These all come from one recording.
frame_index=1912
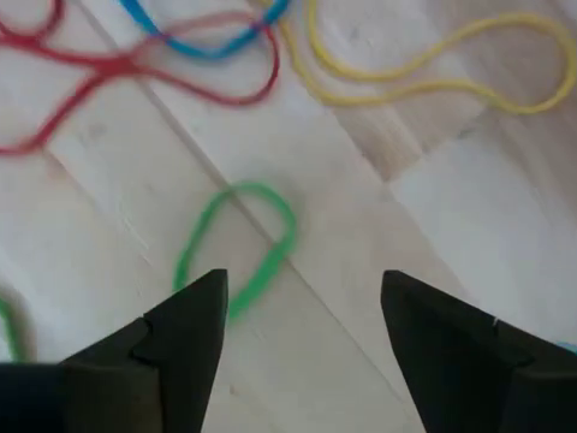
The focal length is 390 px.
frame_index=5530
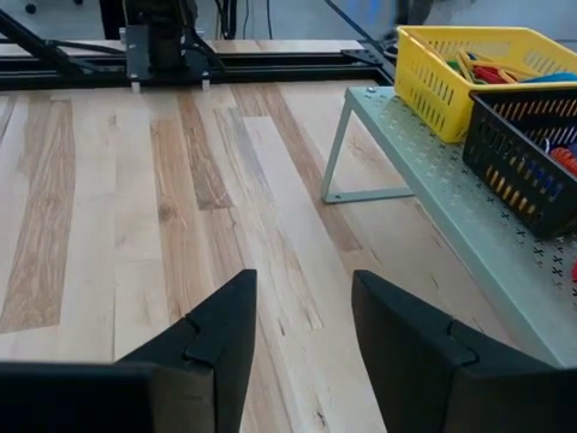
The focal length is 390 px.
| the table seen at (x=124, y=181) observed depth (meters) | 0.446 |
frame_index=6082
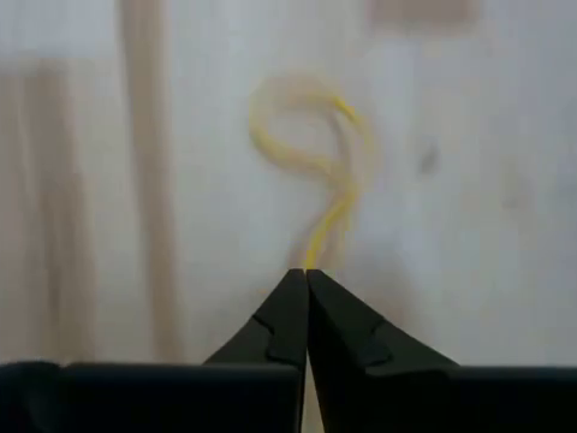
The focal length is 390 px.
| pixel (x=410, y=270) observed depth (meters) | 0.132 |
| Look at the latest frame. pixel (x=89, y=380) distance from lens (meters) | 0.034 |
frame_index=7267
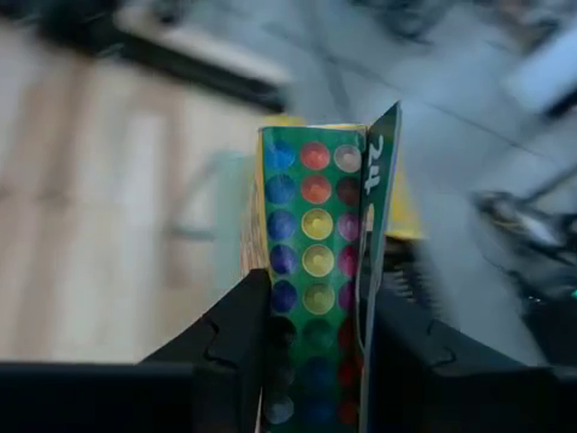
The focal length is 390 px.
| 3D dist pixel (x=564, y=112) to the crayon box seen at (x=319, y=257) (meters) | 5.529 |
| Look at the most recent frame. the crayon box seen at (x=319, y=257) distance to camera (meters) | 0.094 |
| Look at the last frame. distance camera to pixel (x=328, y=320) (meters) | 0.091 |
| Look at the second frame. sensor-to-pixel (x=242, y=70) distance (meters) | 0.654 |
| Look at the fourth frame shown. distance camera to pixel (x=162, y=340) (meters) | 0.391 |
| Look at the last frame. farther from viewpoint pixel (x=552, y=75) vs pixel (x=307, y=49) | pixel (x=552, y=75) |
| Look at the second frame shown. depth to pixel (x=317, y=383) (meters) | 0.313 |
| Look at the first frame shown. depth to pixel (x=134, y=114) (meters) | 0.137 |
